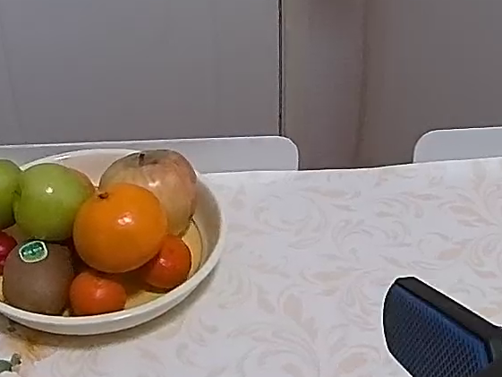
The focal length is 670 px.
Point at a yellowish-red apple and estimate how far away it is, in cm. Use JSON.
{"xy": [157, 182], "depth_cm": 46.5}
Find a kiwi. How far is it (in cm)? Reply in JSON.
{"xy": [38, 280], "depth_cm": 42.0}
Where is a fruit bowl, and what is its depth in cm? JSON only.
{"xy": [89, 313], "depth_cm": 41.5}
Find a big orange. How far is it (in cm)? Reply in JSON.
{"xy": [121, 228], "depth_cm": 41.0}
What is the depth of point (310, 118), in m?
1.552
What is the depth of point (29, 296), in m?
0.417
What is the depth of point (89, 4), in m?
1.423
